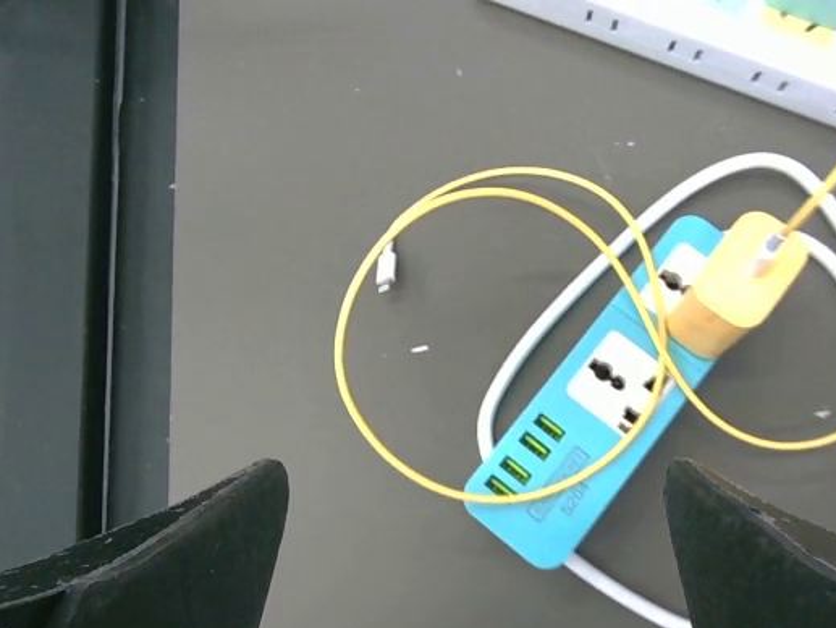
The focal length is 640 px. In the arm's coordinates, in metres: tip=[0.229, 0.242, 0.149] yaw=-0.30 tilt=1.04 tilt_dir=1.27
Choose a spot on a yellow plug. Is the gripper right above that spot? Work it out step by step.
Yellow plug: at (754, 266)
Spot straight below the gripper: (475, 488)
Offset right in the picture ~ 0.094 m
Offset up in the picture ~ 0.073 m
Picture right, in the arm's axes = (cos(yaw), sin(yaw)) = (cos(-0.30), sin(-0.30)) = (0.955, -0.296)
Picture up, in the arm's axes = (-sin(yaw), cos(yaw)) = (0.296, 0.955)
Move = offset right * picture right + offset up * picture up = 0.094 * (0.955, -0.296) + 0.073 * (0.296, 0.955) = (0.111, 0.042) m
Goal = tip + move = (0.229, 0.242) + (0.111, 0.042) = (0.340, 0.284) m
Distance to move = sqrt(0.111**2 + 0.042**2) = 0.119 m
Lined up (within 0.02 m)? 0.119 >= 0.02, so no
